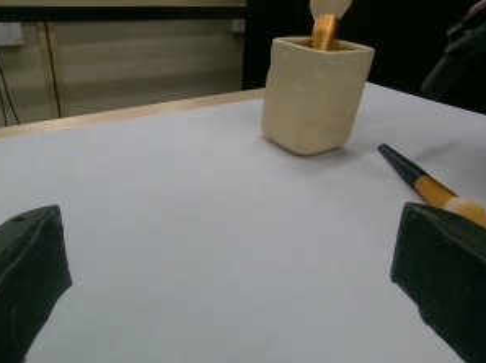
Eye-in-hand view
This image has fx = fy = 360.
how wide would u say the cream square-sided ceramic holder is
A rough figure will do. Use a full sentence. Width-wise, the cream square-sided ceramic holder comes in at 0.10 m.
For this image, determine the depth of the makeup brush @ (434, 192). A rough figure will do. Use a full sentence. In this image, the depth of the makeup brush @ (434, 192) is roughly 0.30 m.
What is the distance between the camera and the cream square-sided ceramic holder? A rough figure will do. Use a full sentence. The cream square-sided ceramic holder is at a depth of 0.33 m.
